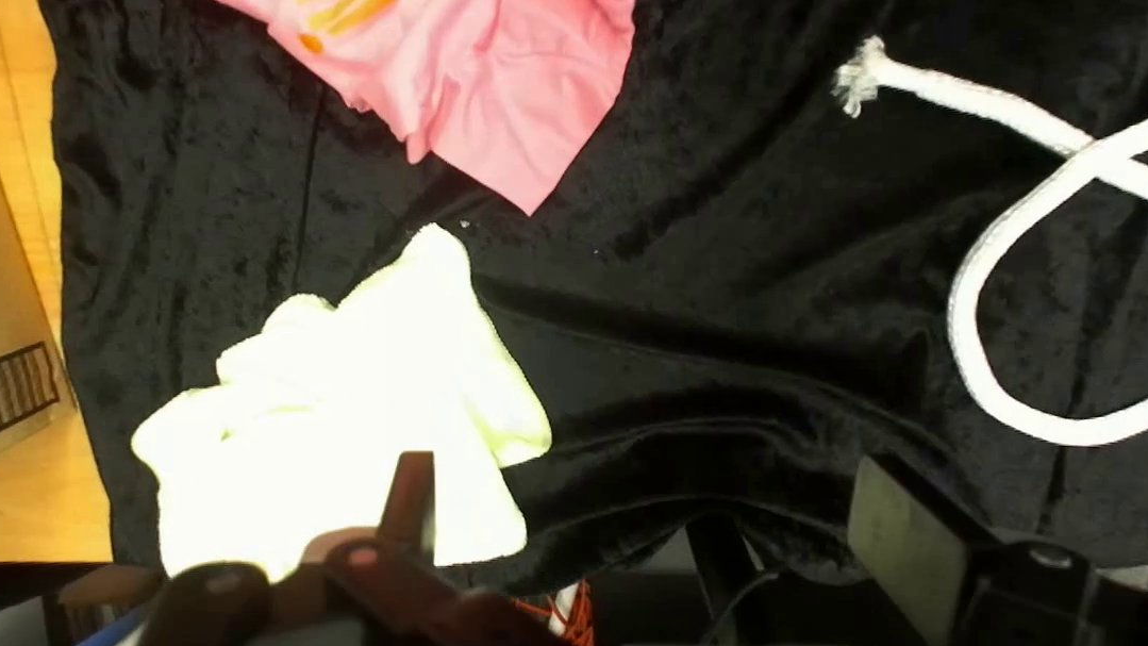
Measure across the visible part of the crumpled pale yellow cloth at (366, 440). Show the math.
Physical span ≈ 24.7 cm
Edge pixels: (159, 543), (518, 366)
Span in pixels = √((518 − 159)² + (543 − 366)²) = 400 px
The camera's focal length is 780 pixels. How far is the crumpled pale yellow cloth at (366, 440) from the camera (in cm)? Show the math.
Distance from the camera = focal length × physical span ÷ span in pixels = 780 × 24.7 ÷ 400 = 48.2 cm
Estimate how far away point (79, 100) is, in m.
0.436
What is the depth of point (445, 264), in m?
0.432
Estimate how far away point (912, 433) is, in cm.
43.6
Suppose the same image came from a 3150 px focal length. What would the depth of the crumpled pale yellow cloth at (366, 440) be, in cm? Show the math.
Distance from the camera = focal length × physical span ÷ span in pixels = 3150 × 24.7 ÷ 400 = 194.5 cm
